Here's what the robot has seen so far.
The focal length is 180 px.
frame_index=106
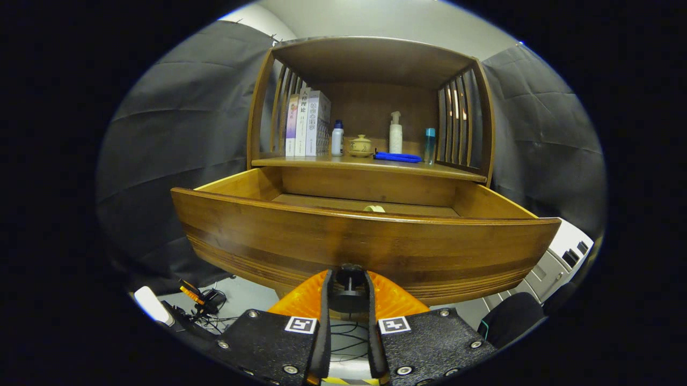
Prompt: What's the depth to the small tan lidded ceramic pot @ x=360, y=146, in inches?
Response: 20.6

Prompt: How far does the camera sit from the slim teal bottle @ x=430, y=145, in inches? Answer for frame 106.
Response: 20.3

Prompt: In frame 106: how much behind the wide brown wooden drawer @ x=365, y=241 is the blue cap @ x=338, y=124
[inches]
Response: 14.7

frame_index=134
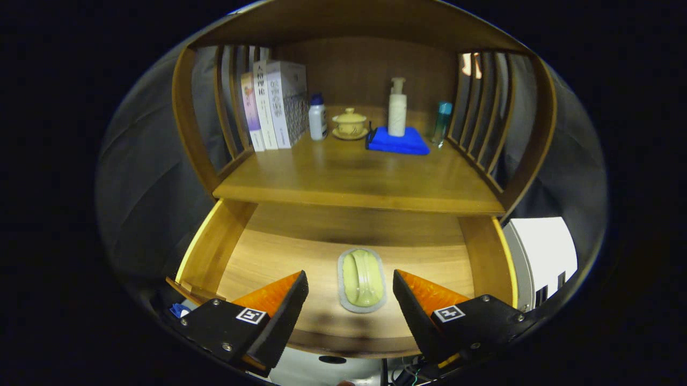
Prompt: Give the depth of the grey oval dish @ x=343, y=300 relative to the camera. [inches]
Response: 9.0

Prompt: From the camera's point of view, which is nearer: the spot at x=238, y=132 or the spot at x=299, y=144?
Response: spot at x=238, y=132

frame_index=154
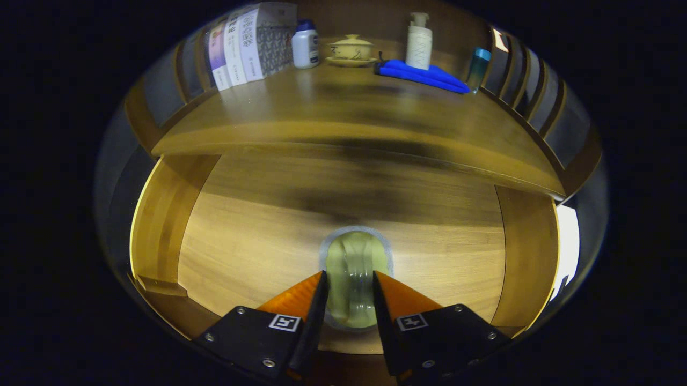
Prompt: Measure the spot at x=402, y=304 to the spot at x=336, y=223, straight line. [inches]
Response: 5.1

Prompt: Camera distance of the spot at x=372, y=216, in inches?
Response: 7.9

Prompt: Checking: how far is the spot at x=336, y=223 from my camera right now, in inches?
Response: 7.8

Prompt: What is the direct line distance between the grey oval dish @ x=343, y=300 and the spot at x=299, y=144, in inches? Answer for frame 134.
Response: 15.2

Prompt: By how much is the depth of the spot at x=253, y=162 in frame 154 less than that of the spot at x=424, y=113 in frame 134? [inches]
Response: 6.9

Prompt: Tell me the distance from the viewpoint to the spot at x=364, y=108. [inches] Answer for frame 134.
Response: 16.9

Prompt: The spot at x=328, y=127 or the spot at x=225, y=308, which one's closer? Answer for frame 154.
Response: spot at x=328, y=127

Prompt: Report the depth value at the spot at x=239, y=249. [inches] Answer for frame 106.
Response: 6.5

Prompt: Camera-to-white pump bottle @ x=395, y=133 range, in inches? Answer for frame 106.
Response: 20.8

